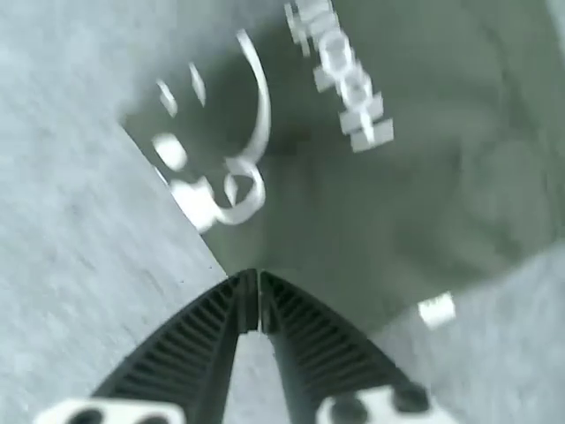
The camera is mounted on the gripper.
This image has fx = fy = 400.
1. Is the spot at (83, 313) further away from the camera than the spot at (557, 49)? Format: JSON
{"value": true}
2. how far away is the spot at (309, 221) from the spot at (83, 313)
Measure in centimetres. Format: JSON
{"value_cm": 13.7}
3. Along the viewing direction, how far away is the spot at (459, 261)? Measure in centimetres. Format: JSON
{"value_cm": 20.8}
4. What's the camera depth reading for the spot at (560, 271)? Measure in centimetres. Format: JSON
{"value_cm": 20.7}
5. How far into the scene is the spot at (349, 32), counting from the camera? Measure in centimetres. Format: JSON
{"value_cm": 19.1}
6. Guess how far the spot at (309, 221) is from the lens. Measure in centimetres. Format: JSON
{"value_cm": 20.8}
